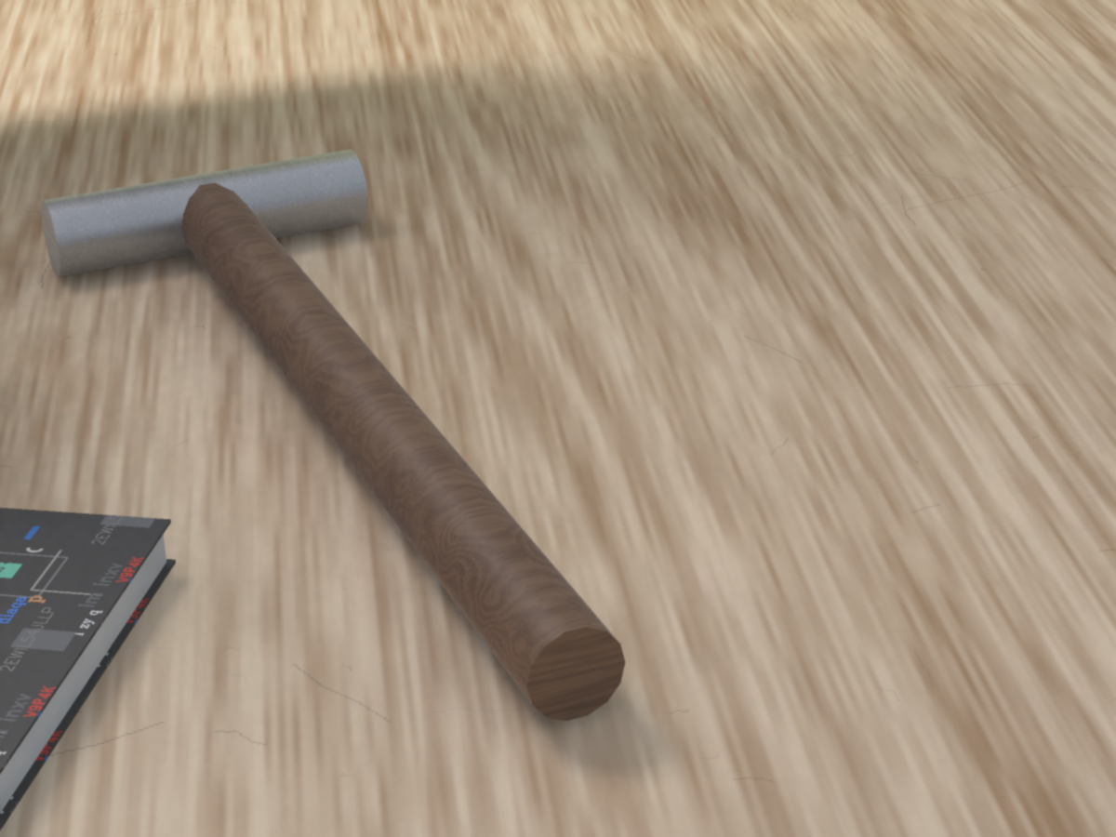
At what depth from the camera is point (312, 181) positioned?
804 millimetres

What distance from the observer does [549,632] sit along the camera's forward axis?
0.530 meters

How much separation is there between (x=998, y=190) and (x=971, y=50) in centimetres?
16.6

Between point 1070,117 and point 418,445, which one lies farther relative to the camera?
point 1070,117

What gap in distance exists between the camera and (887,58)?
3.214 ft

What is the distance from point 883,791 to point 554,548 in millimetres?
134

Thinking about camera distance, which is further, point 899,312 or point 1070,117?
point 1070,117

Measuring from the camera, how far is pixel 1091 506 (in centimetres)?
62.6

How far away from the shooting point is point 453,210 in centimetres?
83.5

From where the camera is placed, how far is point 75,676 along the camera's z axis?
0.552 metres

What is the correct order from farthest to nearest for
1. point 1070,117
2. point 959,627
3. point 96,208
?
1. point 1070,117
2. point 96,208
3. point 959,627

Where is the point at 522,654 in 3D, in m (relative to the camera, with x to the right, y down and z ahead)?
(-0.008, 0.055, 0.532)

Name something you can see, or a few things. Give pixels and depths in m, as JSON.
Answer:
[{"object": "hammer", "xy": [355, 399], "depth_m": 0.643}]

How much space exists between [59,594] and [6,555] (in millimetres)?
27

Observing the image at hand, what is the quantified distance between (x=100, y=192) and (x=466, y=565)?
0.282m

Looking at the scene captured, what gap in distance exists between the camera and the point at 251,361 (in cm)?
72.4

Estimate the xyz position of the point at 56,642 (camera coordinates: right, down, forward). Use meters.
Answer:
(-0.121, 0.054, 0.553)

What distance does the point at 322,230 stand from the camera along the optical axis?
0.821 metres
